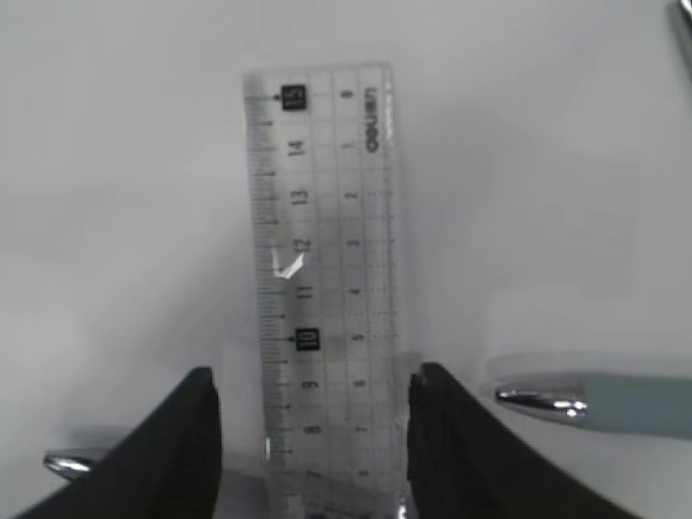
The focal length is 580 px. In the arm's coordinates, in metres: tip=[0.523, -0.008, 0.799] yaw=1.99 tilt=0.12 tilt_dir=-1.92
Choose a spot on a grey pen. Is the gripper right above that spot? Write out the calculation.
Grey pen: at (591, 400)
Going straight down, the gripper lands at: (313, 371)
Error right in the image ≈ 0.056 m
Error up in the image ≈ -0.001 m
Image right, in the arm's axes = (cos(yaw), sin(yaw)) = (cos(1.99), sin(1.99)) = (-0.407, 0.913)
Image up, in the arm's axes = (-sin(yaw), cos(yaw)) = (-0.913, -0.407)
Move = error right × image right + error up × image up = 0.056 × (-0.407, 0.913) + (-0.001) × (-0.913, -0.407) = (-0.022, 0.052) m
Target = tip + move = (0.523, -0.008) + (-0.022, 0.052) = (0.501, 0.044) m
Length of the move = √((-0.022)² + 0.052²) = 0.056 m
Lined up (within 0.02 m)? 0.056 ≥ 0.02, so no
